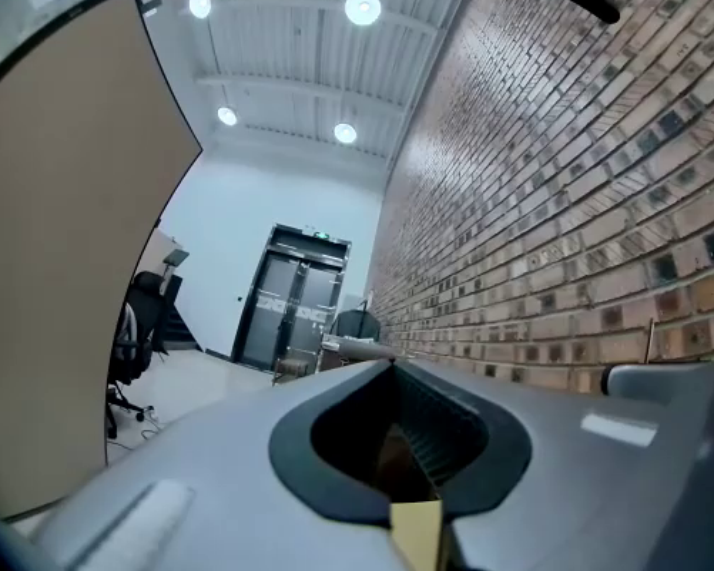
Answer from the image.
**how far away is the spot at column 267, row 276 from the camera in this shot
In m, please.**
4.444 m

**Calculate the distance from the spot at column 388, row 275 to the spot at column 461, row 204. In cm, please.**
151.8 cm

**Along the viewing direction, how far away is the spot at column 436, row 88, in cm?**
189.5 cm

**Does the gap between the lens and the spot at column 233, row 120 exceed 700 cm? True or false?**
false

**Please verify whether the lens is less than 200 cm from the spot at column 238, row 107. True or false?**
false

